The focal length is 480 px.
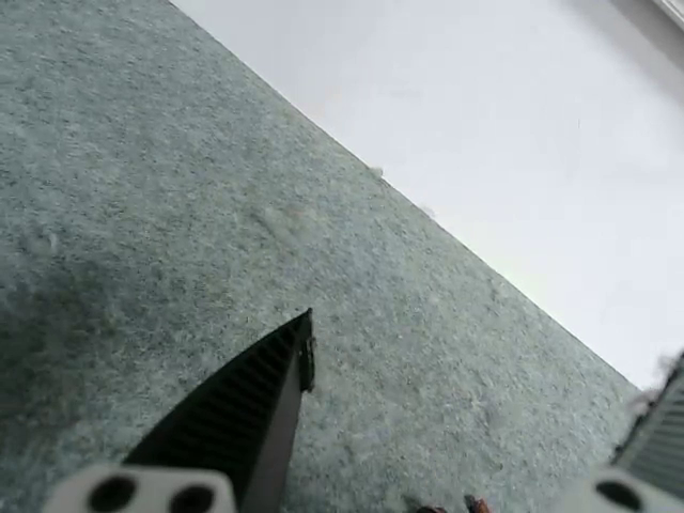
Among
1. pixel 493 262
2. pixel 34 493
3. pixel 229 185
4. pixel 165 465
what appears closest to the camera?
pixel 165 465

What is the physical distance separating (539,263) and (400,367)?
0.772ft

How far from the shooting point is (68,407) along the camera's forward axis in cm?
17.7

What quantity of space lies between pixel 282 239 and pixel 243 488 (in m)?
0.242

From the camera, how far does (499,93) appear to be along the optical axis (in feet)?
1.324

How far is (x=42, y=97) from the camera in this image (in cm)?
26.7

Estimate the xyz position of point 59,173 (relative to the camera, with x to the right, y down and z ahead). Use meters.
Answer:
(-0.141, -0.041, 0.240)

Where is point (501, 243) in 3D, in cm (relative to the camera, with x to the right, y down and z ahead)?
(15.5, -1.2, 46.8)

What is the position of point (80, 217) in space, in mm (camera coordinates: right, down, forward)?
(-126, -18, 232)

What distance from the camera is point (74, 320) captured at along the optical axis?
199 mm

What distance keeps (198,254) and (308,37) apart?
251 millimetres

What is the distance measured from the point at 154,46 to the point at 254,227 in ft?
0.588

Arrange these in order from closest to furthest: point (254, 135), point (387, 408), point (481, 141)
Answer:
point (387, 408), point (254, 135), point (481, 141)

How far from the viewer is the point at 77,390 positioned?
0.182 m

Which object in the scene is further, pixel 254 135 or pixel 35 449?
pixel 254 135

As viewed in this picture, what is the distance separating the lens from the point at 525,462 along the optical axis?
31.8 cm

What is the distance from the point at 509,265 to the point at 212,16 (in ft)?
1.187

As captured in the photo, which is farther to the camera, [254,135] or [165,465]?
[254,135]

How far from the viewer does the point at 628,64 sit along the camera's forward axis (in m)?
0.371

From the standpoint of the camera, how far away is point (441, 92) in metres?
0.414

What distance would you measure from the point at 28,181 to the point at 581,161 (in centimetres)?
40.1

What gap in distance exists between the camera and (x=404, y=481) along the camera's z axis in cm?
24.8

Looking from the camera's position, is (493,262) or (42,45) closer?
(42,45)
